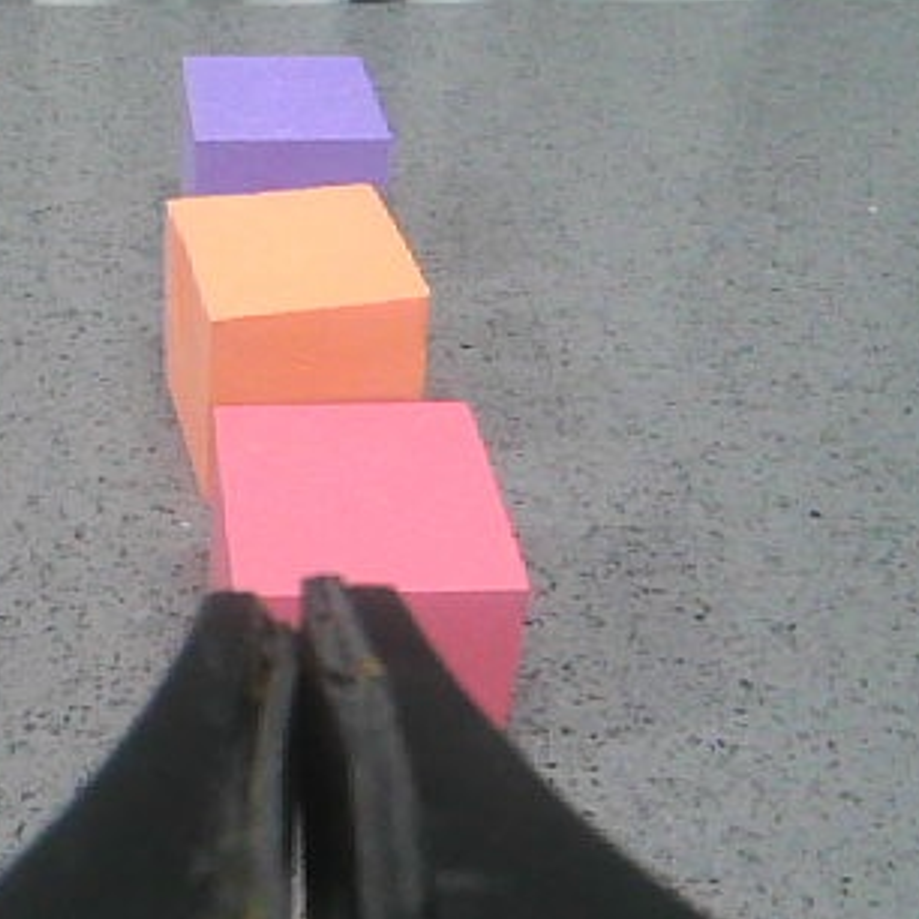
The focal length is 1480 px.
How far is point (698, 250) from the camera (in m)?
0.52
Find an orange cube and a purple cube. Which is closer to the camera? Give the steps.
Orange cube: pixel (295, 289), depth ≈ 37.4 cm
Purple cube: pixel (274, 124), depth ≈ 45.1 cm
Compare the depths: 37.4 < 45.1
Closer to the camera: orange cube
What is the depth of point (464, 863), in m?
0.07
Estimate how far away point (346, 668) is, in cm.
9.6
